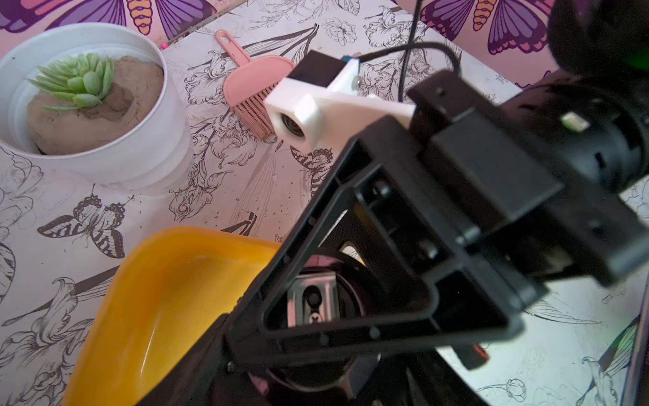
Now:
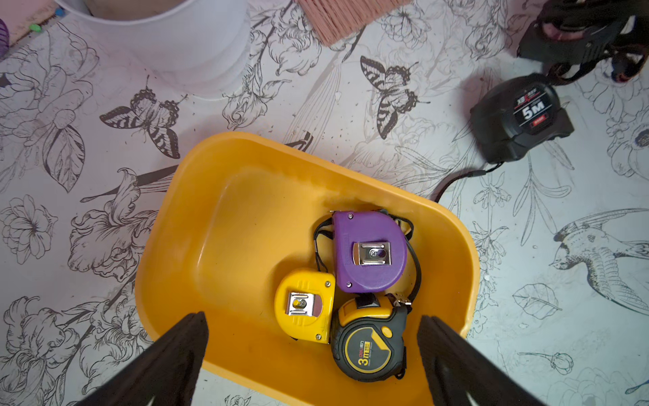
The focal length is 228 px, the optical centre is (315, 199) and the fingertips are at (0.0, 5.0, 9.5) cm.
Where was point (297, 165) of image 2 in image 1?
[241, 249]
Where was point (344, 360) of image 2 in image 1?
out of view
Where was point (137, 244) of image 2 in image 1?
[69, 363]
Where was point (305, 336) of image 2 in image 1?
out of view
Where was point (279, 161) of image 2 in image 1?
[222, 247]
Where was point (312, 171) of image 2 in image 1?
[256, 251]
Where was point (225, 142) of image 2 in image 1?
[167, 238]
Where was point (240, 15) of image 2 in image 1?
[180, 128]
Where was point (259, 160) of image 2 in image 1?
[203, 248]
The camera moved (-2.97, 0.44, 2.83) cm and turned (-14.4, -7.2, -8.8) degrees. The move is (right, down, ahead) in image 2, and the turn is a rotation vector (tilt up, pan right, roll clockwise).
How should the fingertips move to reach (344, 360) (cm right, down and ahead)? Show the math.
Match in image 1: out of view, so can't triangulate
Estimated depth: about 18.7 cm
Right of the camera: about 2.4 cm
Down from the camera: about 12.4 cm
From the fingertips = (right, down, depth) - fingertips = (2.4, 12.4, 18.7) - (0.0, 5.0, 9.5) = (2.4, 7.4, 9.2) cm
Is that point where the fingertips would close? no
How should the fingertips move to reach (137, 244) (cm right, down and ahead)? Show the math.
Match in image 1: (69, 363)
Lens distortion: small
With the camera's turn undone = (69, 363) rotated by (14.4, 7.2, 8.8) degrees = (131, 248)
Parallax in x = 131 - 137 = -6 px, too small to triangulate
Estimated depth: about 23.0 cm
Right of the camera: about -18.0 cm
Down from the camera: about 4.3 cm
From the fingertips = (right, down, depth) - fingertips = (-18.0, 4.3, 23.0) - (0.0, 5.0, 9.5) = (-18.0, -0.7, 13.5) cm
Is that point where the fingertips would close? no
